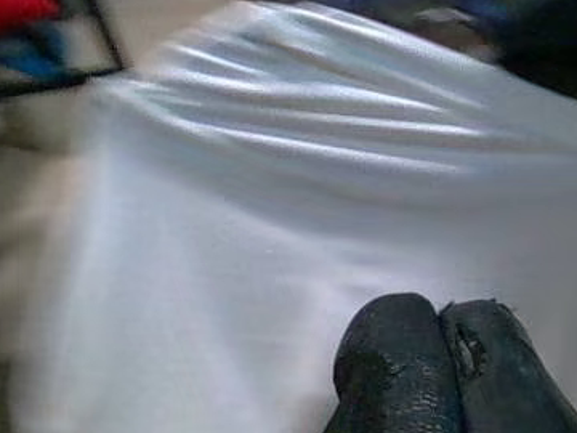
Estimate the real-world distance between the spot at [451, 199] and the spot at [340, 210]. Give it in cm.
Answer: Between the spot at [451, 199] and the spot at [340, 210], the distance is 4.8 centimetres.
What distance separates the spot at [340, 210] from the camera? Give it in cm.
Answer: The z-distance from the camera to the spot at [340, 210] is 28.0 centimetres.
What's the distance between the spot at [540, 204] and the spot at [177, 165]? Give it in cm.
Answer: The distance of the spot at [540, 204] from the spot at [177, 165] is about 15.8 centimetres.
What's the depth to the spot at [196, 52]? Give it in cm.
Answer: From the lens, the spot at [196, 52] is about 27.4 centimetres away.
